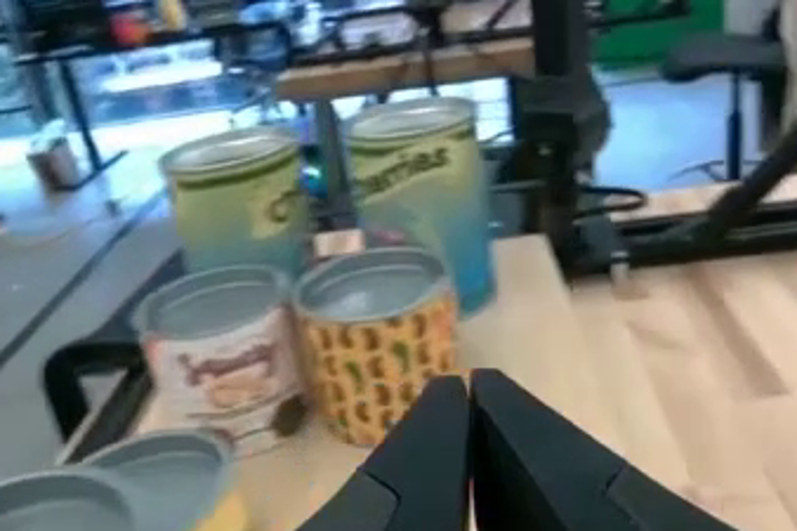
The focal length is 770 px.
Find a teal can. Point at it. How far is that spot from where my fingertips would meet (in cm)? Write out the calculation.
Where the fingertips would meet: pixel (462, 405), depth ~ 11.0 cm
Teal can: pixel (413, 138), depth ~ 34.1 cm
Forward = object depth - fingertip depth = 34.1 - 11.0 = 23.1 cm
Right of the fingertips ~ 0.0 cm
Down from the fingertips ~ -7.8 cm
Straight-line distance = sqrt(forward**2 + right**2 + down**2) = sqrt(23.1**2 + 0.0**2 + (-7.8)**2) = 24.4 cm
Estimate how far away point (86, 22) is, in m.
4.049
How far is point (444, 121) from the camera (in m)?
0.347
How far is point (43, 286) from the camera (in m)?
3.134
